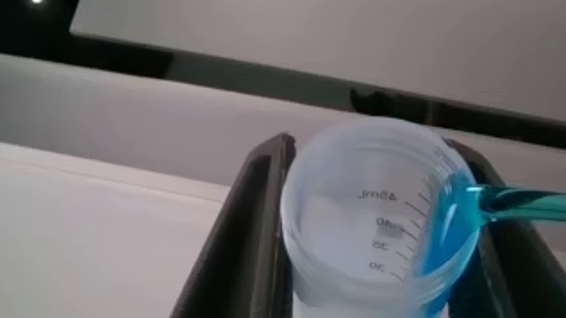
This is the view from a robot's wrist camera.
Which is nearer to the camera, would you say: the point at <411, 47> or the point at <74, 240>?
The nearer one is the point at <74, 240>.
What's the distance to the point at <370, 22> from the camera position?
Around 1.60 meters.
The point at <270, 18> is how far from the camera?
Looks like 1.64 meters.
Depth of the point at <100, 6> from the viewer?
1.71 meters.
